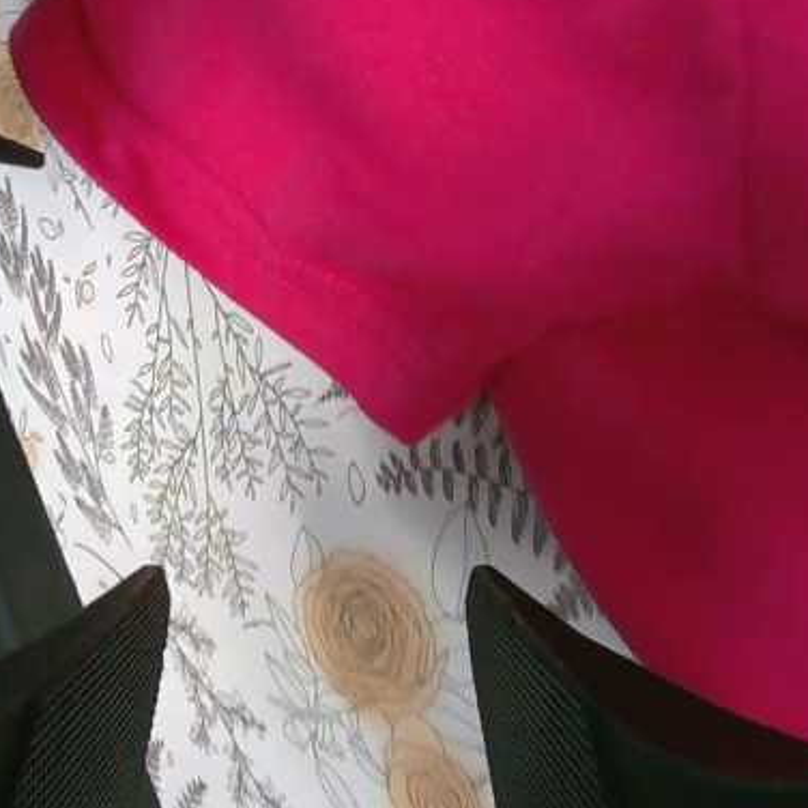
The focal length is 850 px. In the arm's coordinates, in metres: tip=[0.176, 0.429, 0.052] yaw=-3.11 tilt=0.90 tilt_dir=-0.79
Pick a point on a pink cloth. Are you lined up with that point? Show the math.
Pink cloth: pixel (673, 198)
Spot straight below the gripper: (431, 533)
Gap right in the picture ≈ 0.050 m
Gap up in the picture ≈ 0.063 m
Picture right, in the arm's axes = (cos(yaw), sin(yaw)) = (cos(-3.11), sin(-3.11)) = (-1.000, -0.032)
Picture up, in the arm's axes = (-sin(yaw), cos(yaw)) = (0.032, -1.000)
Move = gap right * picture right + gap up * picture up = 0.050 * (-1.000, -0.032) + 0.063 * (0.032, -1.000) = (-0.048, -0.065) m
Goal = tip + move = (0.176, 0.429) + (-0.048, -0.065) = (0.128, 0.364) m
Length of the move = sqrt((-0.048)^2 + (-0.065)^2) = 0.081 m
Lined up (within 0.02 m)? 0.081 >= 0.02, so no
